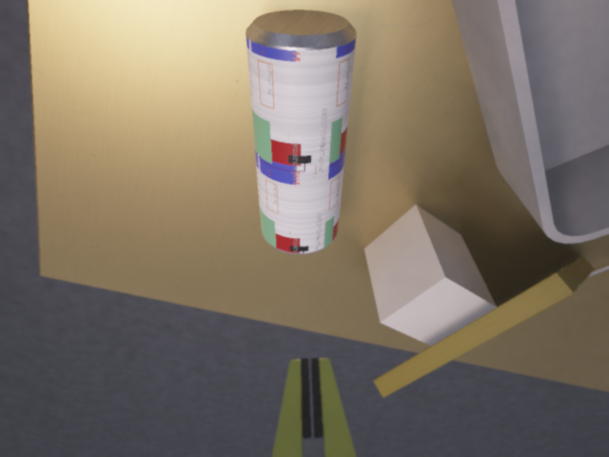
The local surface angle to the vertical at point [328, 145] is 57 degrees.
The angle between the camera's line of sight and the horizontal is 48 degrees.
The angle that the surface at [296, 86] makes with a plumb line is 84 degrees.
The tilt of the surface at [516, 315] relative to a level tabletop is 57 degrees.
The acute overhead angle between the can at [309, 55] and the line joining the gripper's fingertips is 88 degrees.
